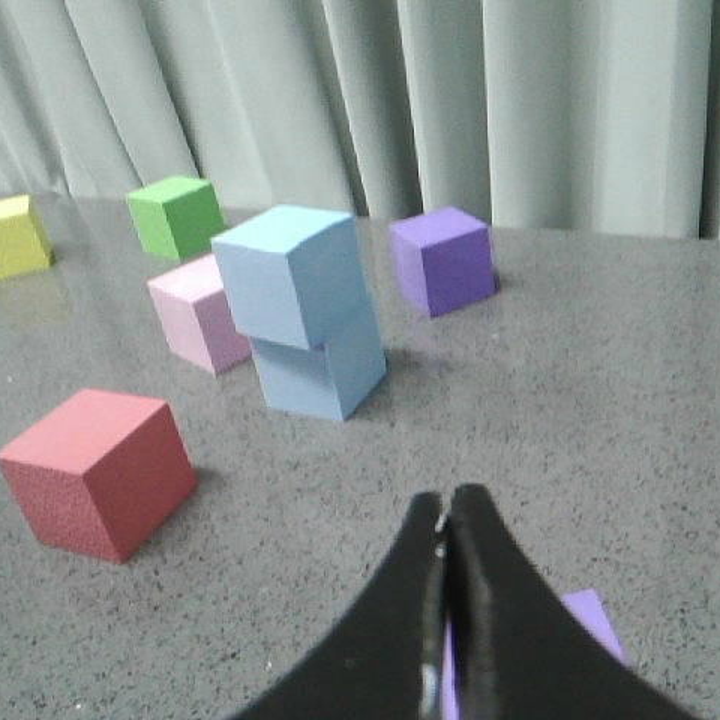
Between the light purple cube at column 443, row 246 and the yellow cube at column 9, row 240, which would min() with key set to pixel x return, the yellow cube at column 9, row 240 or the light purple cube at column 443, row 246?
the yellow cube

If a flashlight at the blue block at column 290, row 263 were aimed straight at the light purple cube at column 443, row 246, which way across the photo would its beam point, left or right?
right

Which direction, left or right, should a viewer glance to move from the yellow cube at column 9, row 240 over to the blue block at column 290, row 263 in this picture?
right

